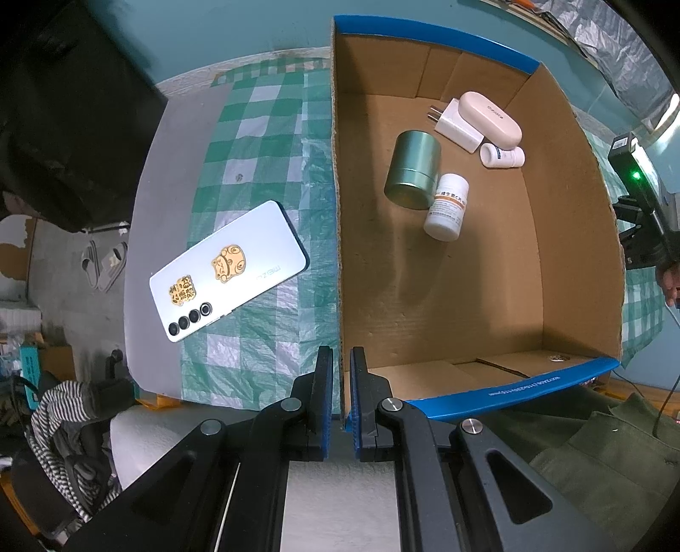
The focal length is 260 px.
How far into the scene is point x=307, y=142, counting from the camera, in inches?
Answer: 9.4in.
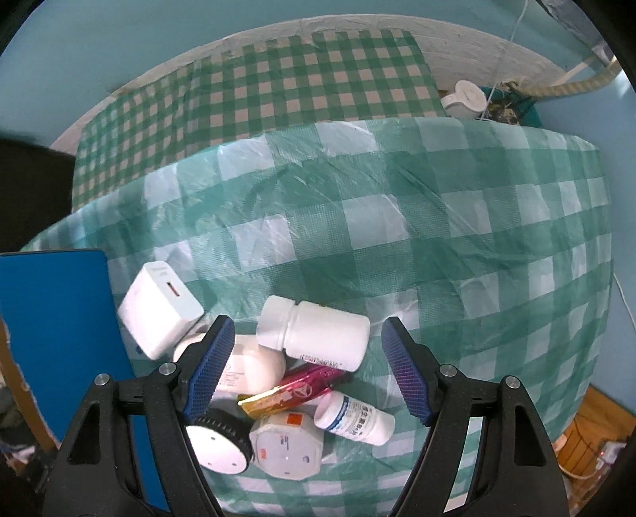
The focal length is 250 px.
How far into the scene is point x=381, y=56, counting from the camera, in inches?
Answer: 16.9in.
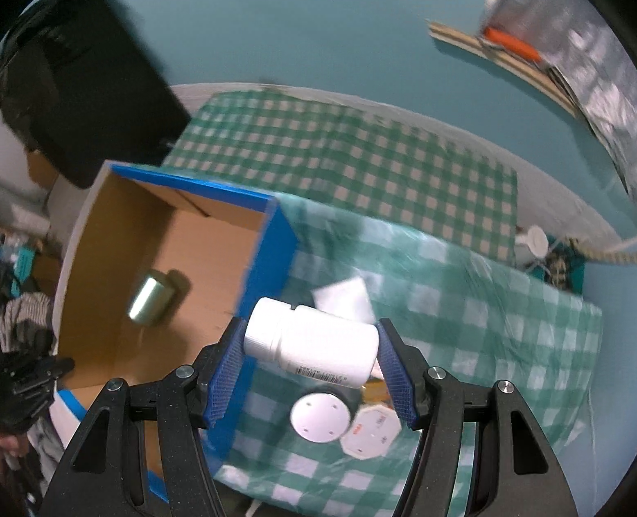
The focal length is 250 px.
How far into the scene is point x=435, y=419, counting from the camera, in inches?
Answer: 2.2in.
